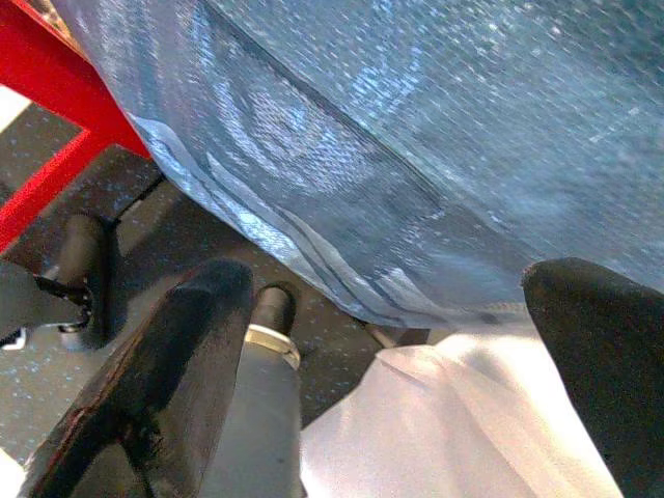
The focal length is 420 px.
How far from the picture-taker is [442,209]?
0.153 m

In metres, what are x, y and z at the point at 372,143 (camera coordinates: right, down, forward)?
(0.014, -0.035, 0.146)

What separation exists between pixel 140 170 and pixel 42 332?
0.278 metres

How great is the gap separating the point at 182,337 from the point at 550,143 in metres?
0.101

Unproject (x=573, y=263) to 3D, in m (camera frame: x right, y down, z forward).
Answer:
(0.051, 0.004, 0.088)

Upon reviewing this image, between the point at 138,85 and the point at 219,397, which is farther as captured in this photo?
the point at 138,85

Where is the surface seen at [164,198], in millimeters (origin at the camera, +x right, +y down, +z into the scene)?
(-246, -67, 612)

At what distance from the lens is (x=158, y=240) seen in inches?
24.18

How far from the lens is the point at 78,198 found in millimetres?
627

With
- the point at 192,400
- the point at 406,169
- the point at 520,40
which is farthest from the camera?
the point at 406,169

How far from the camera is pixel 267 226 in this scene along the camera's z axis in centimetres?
31.0

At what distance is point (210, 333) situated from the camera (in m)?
0.069

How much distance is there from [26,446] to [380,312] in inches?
24.99

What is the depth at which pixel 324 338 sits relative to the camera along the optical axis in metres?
0.626

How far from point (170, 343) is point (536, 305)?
7.9cm

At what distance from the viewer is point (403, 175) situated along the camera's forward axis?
0.150 metres

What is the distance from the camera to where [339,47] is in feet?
0.398

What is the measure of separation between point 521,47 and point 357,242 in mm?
135

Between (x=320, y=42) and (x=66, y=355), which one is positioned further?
(x=66, y=355)

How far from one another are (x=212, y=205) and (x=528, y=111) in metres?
0.291

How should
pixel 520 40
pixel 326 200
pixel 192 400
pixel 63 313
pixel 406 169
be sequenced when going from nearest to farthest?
pixel 192 400, pixel 520 40, pixel 406 169, pixel 326 200, pixel 63 313

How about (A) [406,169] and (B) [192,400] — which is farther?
(A) [406,169]

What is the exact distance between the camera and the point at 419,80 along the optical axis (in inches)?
4.54
